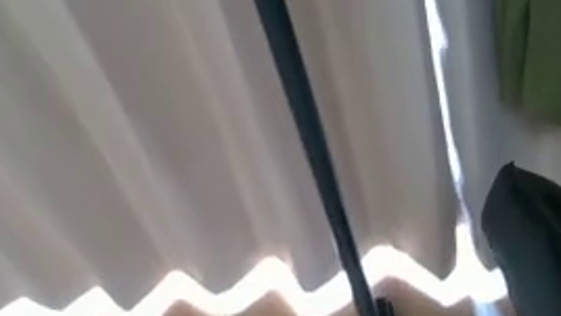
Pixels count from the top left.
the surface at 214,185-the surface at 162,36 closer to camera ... The surface at 162,36
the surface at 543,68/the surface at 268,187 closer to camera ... The surface at 543,68
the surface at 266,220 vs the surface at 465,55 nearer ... The surface at 465,55
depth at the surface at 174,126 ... 36.7 inches
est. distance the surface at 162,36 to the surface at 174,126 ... 5.9 inches
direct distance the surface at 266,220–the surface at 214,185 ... 4.1 inches
